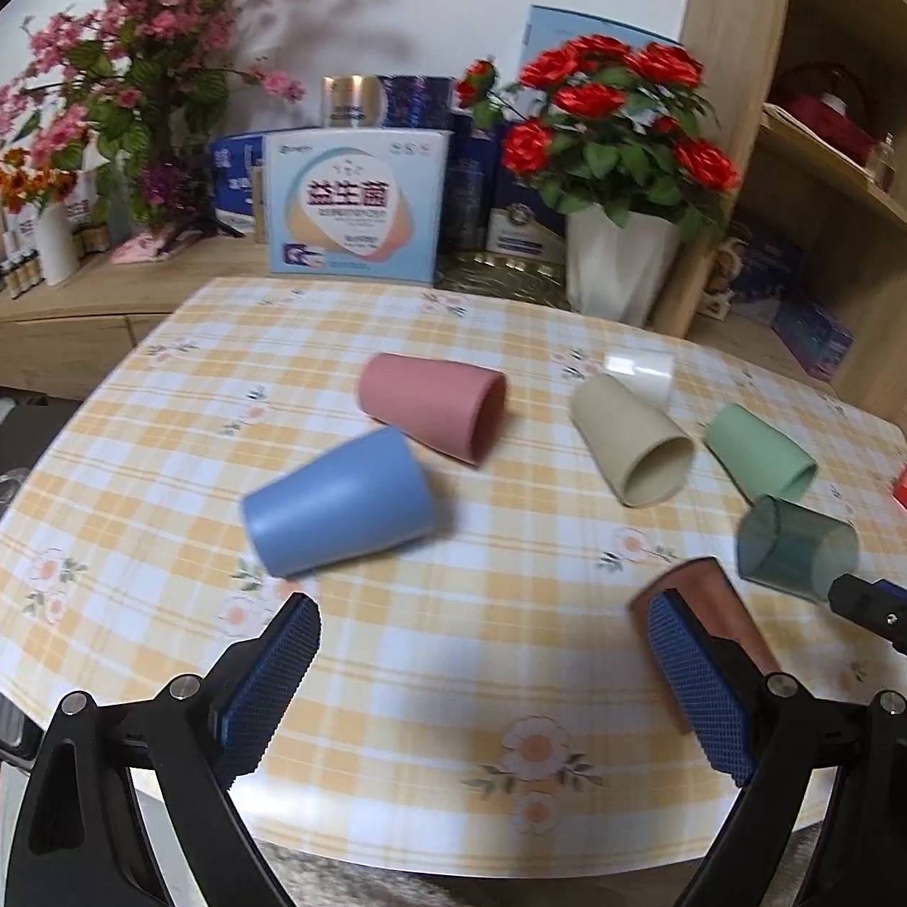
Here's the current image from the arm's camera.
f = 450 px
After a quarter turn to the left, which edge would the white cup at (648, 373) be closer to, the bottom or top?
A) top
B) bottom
A) top
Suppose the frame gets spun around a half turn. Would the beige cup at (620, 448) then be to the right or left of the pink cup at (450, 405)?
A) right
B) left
B) left
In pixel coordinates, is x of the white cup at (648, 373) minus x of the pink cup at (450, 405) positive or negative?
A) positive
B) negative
A) positive
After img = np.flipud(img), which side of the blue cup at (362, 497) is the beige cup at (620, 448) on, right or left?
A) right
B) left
A) right
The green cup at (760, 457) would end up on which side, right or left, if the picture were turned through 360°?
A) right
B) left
A) right
